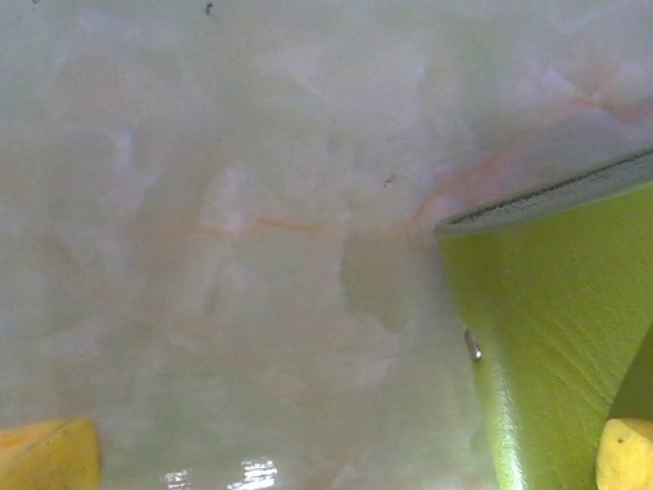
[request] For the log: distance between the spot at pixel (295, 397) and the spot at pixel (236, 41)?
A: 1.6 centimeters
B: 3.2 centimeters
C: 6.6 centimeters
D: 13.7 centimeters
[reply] C: 6.6 centimeters
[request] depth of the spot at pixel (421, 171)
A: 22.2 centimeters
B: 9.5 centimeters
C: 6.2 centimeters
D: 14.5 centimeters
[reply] B: 9.5 centimeters
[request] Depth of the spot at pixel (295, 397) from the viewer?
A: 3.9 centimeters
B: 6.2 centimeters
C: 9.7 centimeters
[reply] C: 9.7 centimeters
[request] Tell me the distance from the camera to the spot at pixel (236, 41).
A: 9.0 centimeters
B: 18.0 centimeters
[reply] A: 9.0 centimeters
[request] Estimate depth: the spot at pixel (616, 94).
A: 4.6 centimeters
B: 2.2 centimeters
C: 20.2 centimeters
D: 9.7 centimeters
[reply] D: 9.7 centimeters
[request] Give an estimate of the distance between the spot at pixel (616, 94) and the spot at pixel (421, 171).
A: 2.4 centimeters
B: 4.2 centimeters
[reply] B: 4.2 centimeters
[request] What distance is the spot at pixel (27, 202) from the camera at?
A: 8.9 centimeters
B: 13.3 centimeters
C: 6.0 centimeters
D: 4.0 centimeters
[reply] A: 8.9 centimeters
